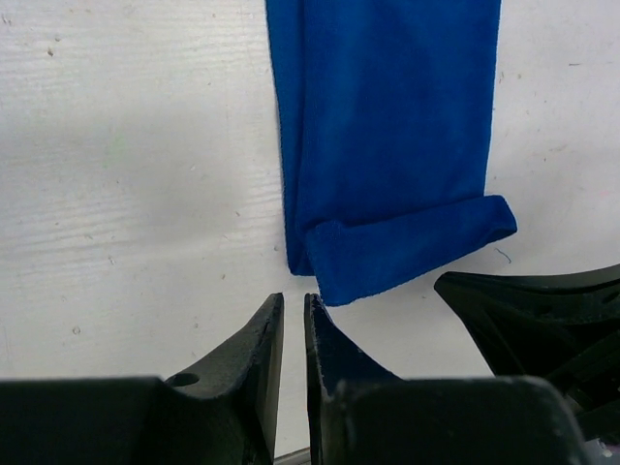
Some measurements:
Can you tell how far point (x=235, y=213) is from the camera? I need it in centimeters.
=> 21.9 cm.
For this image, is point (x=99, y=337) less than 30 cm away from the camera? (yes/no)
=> yes
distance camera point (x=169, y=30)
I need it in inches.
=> 7.1 in or so.
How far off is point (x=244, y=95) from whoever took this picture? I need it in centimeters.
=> I'd estimate 20.0 cm.
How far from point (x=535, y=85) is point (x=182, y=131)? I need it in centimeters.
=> Approximately 23.4 cm.
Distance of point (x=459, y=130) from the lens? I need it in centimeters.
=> Roughly 24.2 cm.
